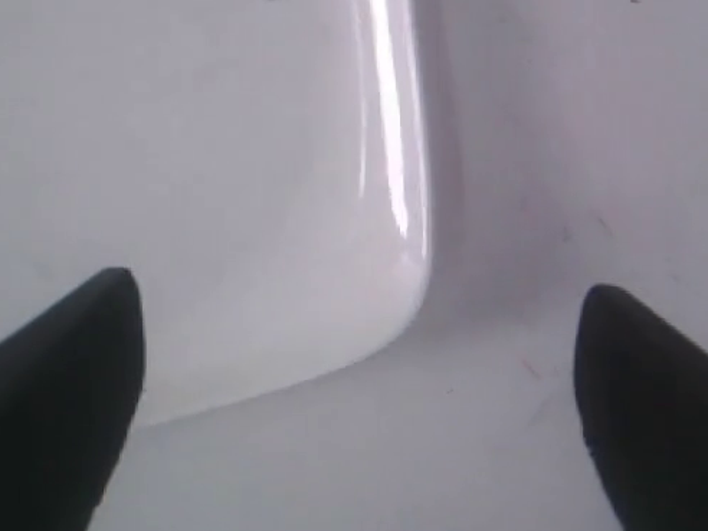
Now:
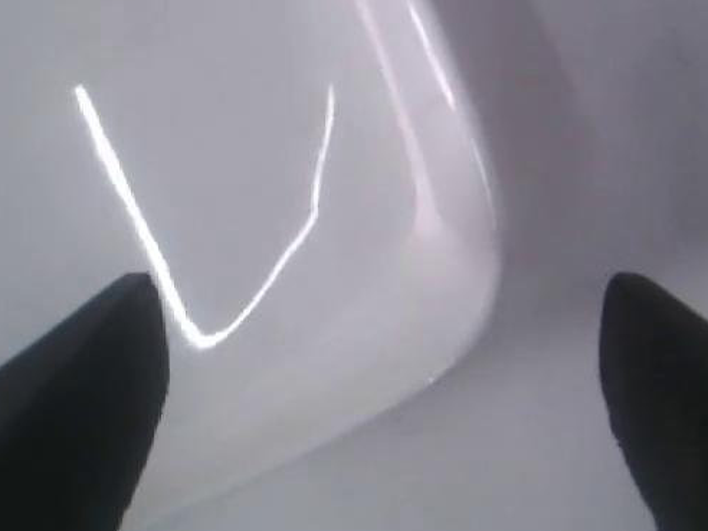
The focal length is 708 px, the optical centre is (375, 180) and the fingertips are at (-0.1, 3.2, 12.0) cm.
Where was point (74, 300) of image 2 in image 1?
[77, 275]
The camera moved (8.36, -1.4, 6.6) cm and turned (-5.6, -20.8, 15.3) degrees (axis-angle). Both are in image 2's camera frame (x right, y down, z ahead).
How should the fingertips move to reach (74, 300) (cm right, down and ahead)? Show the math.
Match in image 1: (77, 275)
Lens distortion: small
Without the rotation = (77, 275) rotated by (5.6, 20.8, -15.3) degrees = (372, 237)
Shift in x = 372 − 74 = 298 px
Pixels from centre = 372 − 375 = -3 px
Depth = (focal length × move right − pixels from centre × move ahead) / shift = (708 × 8.36 − (-3) × 6.6) / 298 = (5918.88 − (-19.8)) / 298 = 5938.68 / 298 = 19.9 cm
Right of the camera = (x − centre x) × depth / focal length = (74 − 375) × 19.9 / 708 = -8.5 cm
Down from the camera = (y − centre y) × depth / focal length = (300 − 180) × 19.9 / 708 = 3.4 cm
Offset = (right, down, depth) − fingertips = (-8.5, 3.4, 19.9) − (-0.1, 3.2, 12.0) = (-8.4, 0.2, 7.9) cm
Between the fingers? no
